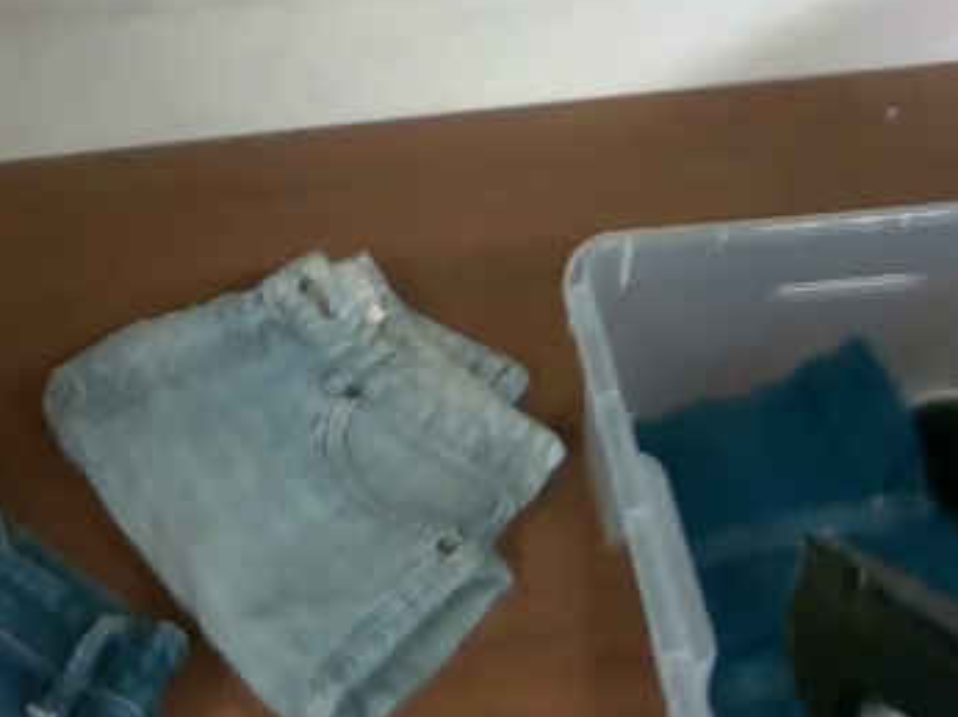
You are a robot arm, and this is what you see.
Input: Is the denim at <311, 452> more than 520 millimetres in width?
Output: No
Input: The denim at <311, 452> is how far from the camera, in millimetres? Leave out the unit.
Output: 469
